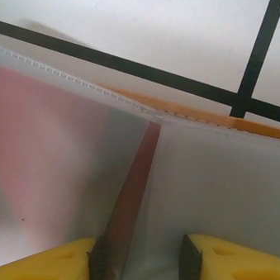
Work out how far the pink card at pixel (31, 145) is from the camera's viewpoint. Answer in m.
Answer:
0.092 metres
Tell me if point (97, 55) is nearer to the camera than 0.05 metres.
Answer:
no
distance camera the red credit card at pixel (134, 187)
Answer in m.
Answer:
0.088 metres
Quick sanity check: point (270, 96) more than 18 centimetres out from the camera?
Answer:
no
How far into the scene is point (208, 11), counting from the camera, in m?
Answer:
0.091 metres
